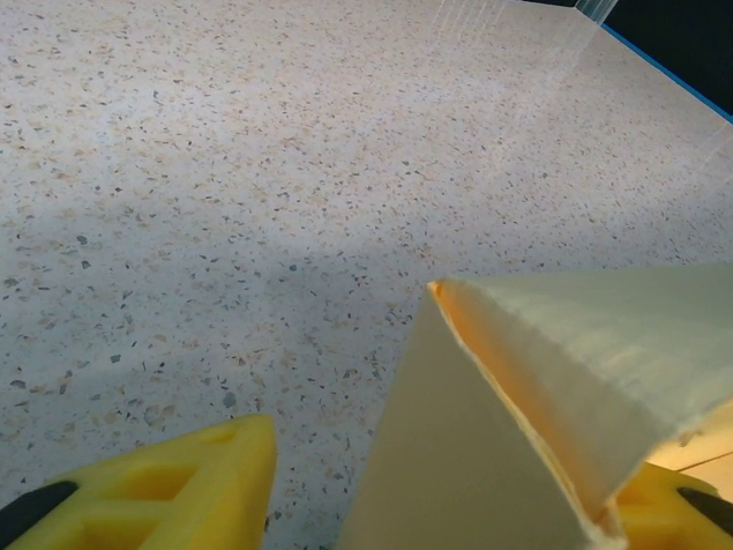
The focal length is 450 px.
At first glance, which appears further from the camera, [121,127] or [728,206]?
[728,206]

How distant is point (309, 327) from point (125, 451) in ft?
0.240

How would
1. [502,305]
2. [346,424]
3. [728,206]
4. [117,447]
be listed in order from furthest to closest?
[728,206]
[346,424]
[117,447]
[502,305]

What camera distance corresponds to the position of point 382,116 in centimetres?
28.8

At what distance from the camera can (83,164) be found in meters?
0.190

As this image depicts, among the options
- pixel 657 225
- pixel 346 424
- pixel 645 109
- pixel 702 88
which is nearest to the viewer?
pixel 346 424

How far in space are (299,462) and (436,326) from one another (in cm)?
9.3

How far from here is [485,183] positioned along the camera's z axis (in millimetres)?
278

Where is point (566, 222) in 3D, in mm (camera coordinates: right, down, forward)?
(125, -33, 280)

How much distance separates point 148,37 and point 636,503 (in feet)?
1.022

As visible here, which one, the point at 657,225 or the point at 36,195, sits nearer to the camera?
the point at 36,195

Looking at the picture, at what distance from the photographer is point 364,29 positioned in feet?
1.189

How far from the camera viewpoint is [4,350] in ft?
0.448

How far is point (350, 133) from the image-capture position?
265 mm

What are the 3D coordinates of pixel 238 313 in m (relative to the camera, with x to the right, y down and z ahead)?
(-0.048, 0.015, 0.169)

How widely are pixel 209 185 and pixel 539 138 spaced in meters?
0.254

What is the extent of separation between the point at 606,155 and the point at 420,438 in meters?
0.361

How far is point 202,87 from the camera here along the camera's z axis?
0.815 ft

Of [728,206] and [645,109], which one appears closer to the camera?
[728,206]

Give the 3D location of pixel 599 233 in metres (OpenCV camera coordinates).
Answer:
(0.148, -0.026, 0.284)

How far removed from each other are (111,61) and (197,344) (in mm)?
178

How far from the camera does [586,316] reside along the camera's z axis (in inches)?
2.50

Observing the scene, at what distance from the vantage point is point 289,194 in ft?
0.712
